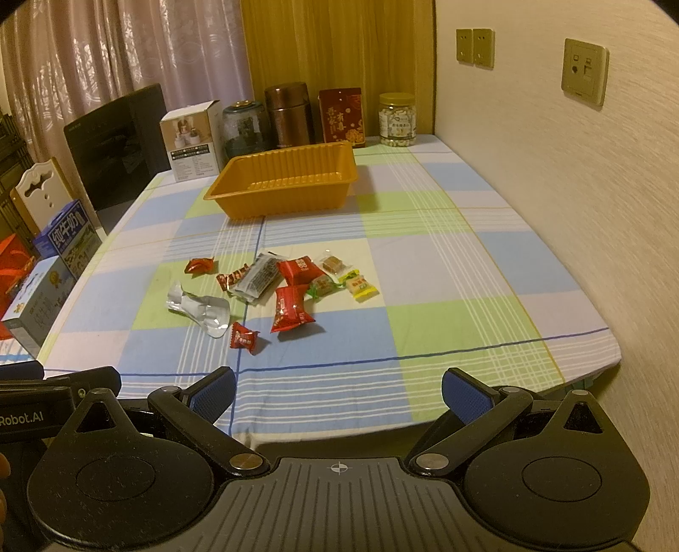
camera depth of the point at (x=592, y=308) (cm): 34
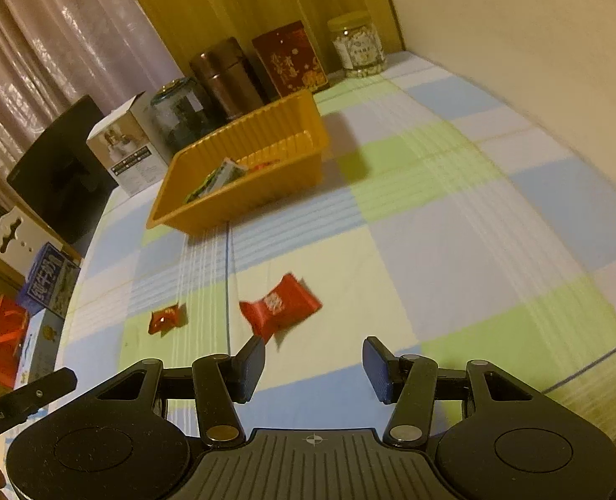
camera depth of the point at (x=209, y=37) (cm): 55
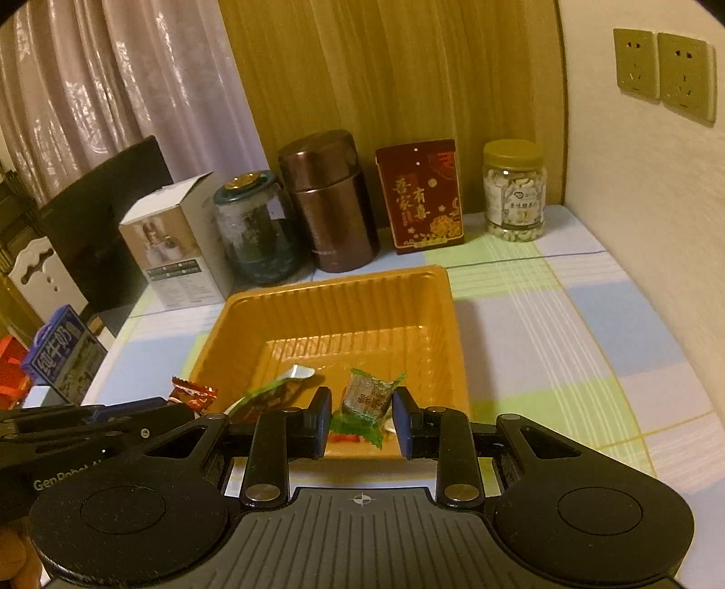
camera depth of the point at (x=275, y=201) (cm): 47
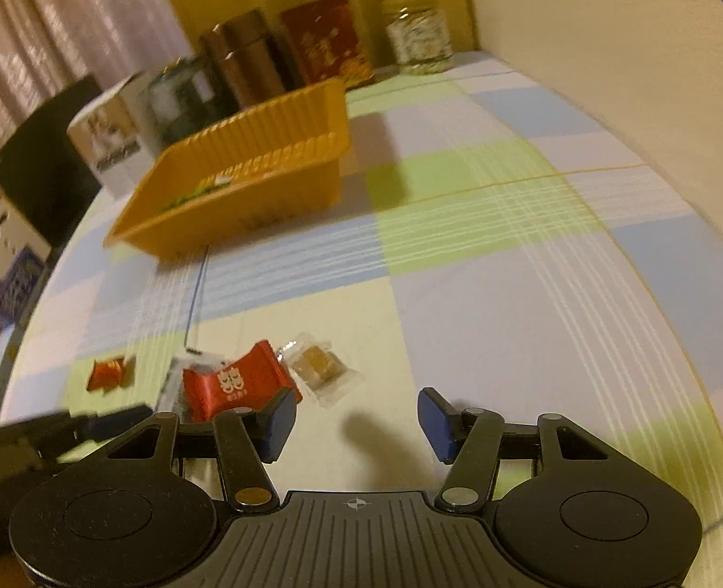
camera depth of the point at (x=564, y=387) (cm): 17
